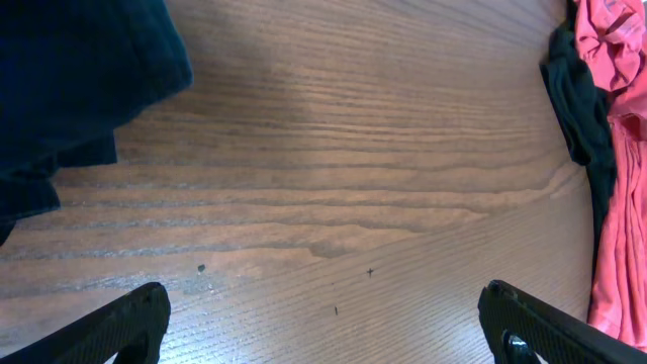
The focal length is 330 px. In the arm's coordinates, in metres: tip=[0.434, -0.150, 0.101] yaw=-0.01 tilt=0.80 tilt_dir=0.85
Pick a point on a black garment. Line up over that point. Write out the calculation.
Black garment: at (95, 62)
Spot straight below the gripper: (215, 260)
Error right in the picture ≈ -0.059 m
Error up in the picture ≈ 0.056 m
Picture right, in the arm's axes = (cos(yaw), sin(yaw)) = (cos(-0.01), sin(-0.01)) = (1.000, -0.010)
Picture up, in the arm's axes = (-sin(yaw), cos(yaw)) = (0.010, 1.000)
Move = error right × picture right + error up × picture up = -0.059 × (1.000, -0.010) + 0.056 × (0.010, 1.000) = (-0.058, 0.057) m
Goal = tip + move = (0.434, -0.150) + (-0.058, 0.057) = (0.376, -0.093) m
Length of the move = √((-0.058)² + 0.057²) = 0.081 m
Lined up already (within 0.02 m)? 0.081 ≥ 0.02, so no
